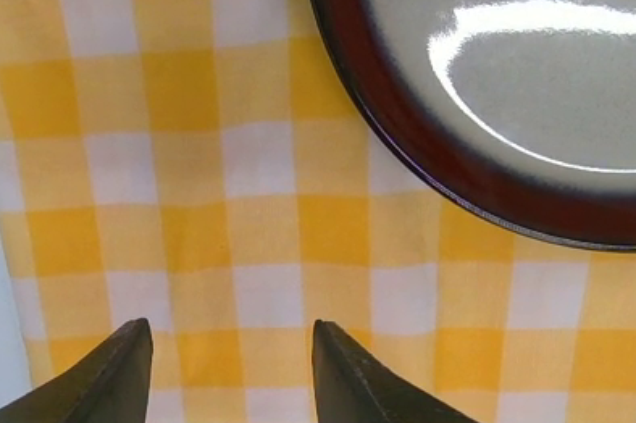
How far should the end effector advance along its axis to be level with the cloth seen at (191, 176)? I need it in inches.
3.0 inches
Please estimate how far the plate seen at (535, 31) lies ahead of the gripper tips along its pointing axis. I need it in inches.
3.4 inches
how far is the plate off the gripper centerline, left or right? I need it in inches.
right 3.5 inches
Is it a move to the right to line the TCP up with the cloth? (Y/N)
N
